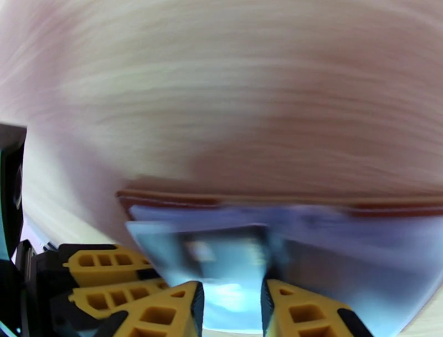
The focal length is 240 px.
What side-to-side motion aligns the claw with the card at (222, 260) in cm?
left 0.5 cm

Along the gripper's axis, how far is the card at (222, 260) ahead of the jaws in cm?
0.7 cm

